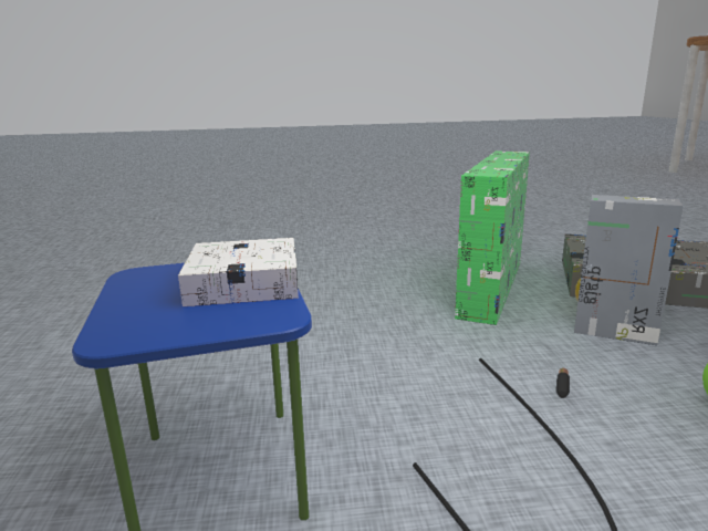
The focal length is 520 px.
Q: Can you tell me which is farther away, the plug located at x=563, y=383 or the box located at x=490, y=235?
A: box
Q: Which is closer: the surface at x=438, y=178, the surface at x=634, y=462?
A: surface at x=634, y=462
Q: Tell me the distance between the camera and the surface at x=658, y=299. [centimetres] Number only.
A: 63.4
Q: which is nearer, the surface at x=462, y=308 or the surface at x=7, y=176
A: surface at x=462, y=308
